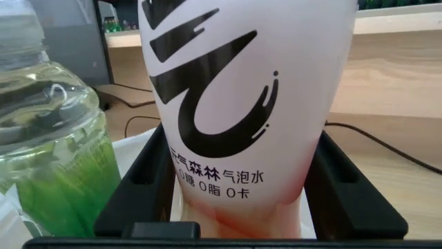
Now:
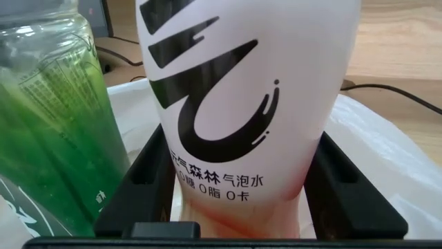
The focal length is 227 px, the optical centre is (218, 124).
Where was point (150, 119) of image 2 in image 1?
hidden
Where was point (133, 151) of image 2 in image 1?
hidden
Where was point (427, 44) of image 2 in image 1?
[382, 87]
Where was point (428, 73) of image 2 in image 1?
[386, 110]
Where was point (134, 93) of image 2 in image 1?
[134, 144]
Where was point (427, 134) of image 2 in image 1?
[379, 169]
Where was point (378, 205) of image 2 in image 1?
on the gripper
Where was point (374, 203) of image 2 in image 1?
on the gripper
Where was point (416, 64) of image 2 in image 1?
[376, 103]
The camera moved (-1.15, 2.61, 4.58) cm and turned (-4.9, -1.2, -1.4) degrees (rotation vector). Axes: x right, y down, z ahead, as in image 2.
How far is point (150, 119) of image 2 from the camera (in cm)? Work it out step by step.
In image 1: hidden, so can't triangulate
Depth by eye ≈ 20.7 cm
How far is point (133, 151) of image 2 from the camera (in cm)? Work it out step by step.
In image 1: hidden, so can't triangulate
Depth by eye ≈ 21.5 cm
